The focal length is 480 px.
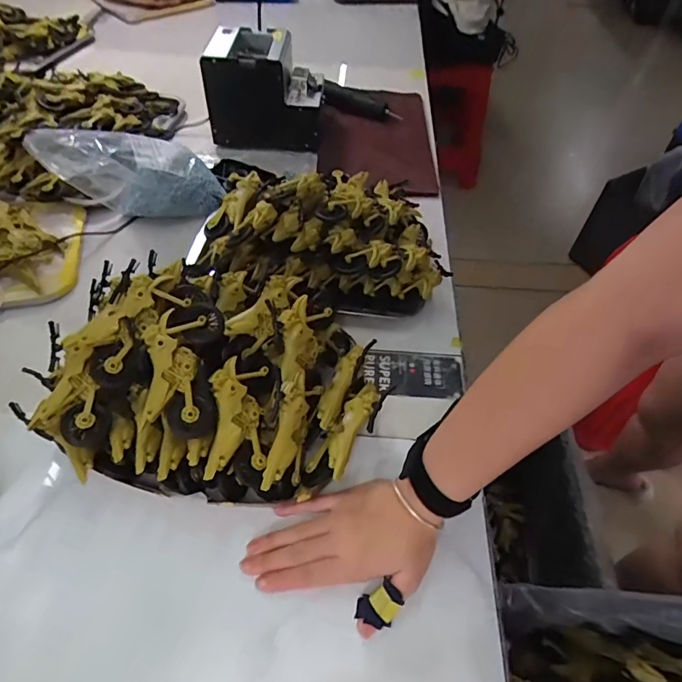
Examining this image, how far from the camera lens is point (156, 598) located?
0.413 metres

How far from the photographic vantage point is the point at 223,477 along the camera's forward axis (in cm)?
41.6

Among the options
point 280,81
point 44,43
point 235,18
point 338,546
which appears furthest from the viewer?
point 235,18

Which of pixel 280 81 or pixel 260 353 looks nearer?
pixel 260 353

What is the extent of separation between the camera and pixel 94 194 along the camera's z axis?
0.660m

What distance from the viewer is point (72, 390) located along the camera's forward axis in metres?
0.409

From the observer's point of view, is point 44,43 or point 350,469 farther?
point 44,43

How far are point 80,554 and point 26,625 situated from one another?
59 millimetres

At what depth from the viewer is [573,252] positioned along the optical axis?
5.292 ft

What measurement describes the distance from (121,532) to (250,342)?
20.3 cm

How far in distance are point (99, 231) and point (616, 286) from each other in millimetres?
649

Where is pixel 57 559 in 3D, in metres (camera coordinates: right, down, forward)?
(-0.241, 0.185, 0.408)

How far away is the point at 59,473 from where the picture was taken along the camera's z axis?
17.08 inches

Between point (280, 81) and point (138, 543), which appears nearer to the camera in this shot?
point (138, 543)

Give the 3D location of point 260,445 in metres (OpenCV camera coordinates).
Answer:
(-0.070, 0.090, 0.416)

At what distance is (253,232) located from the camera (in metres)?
0.551

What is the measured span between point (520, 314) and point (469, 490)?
1438mm

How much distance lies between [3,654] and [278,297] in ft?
1.175

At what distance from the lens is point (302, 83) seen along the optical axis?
755 mm

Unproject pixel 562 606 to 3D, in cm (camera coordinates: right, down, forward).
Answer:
(22.7, 27.2, 49.1)

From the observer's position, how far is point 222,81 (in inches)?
28.16

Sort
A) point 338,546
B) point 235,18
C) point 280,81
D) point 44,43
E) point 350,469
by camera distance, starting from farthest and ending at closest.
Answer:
point 235,18 > point 44,43 > point 280,81 > point 350,469 > point 338,546

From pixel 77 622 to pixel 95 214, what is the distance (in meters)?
0.507
